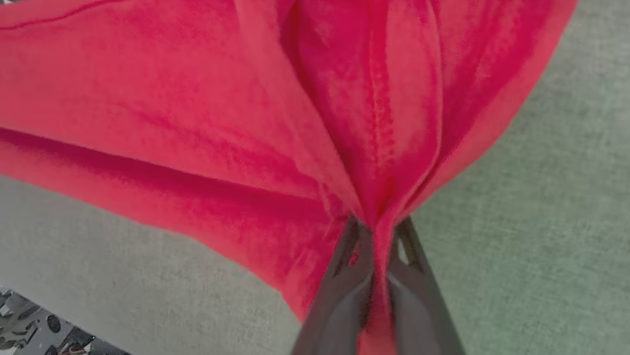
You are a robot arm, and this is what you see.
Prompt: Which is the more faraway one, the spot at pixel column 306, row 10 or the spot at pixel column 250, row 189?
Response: It would be the spot at pixel column 250, row 189.

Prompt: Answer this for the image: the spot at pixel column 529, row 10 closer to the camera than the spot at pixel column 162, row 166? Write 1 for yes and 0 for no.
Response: 1

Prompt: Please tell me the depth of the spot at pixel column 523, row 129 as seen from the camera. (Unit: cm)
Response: Its depth is about 10.6 centimeters.

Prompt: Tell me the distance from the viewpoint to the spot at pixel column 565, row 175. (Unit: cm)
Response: About 10.4 centimeters from the camera.

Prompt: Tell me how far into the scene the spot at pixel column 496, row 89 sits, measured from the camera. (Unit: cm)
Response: Close to 9.8 centimeters.

